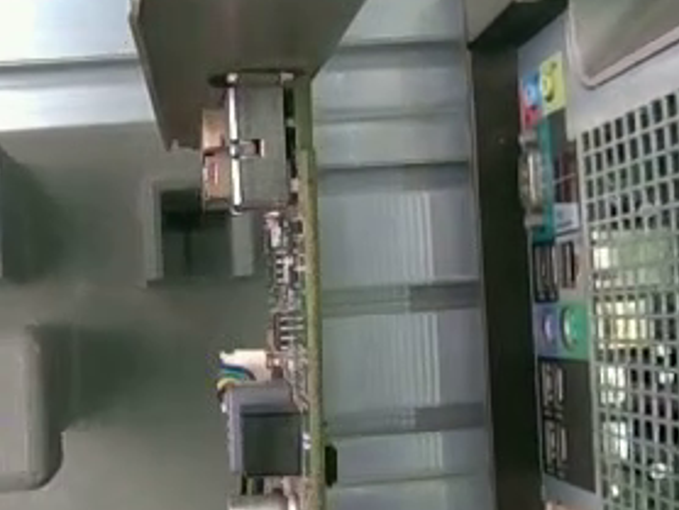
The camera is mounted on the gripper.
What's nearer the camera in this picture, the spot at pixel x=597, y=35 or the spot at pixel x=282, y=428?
The spot at pixel x=282, y=428 is closer to the camera.
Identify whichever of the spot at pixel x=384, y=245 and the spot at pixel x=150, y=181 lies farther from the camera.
The spot at pixel x=384, y=245 is farther.
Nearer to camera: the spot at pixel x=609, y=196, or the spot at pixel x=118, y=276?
Closer: the spot at pixel x=609, y=196
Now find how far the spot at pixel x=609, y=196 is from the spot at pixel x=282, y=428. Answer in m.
About 0.154 metres.
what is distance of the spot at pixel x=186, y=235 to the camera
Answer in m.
About 0.283 metres.
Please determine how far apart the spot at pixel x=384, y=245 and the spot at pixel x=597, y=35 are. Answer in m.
Around 0.092 metres, point to point.
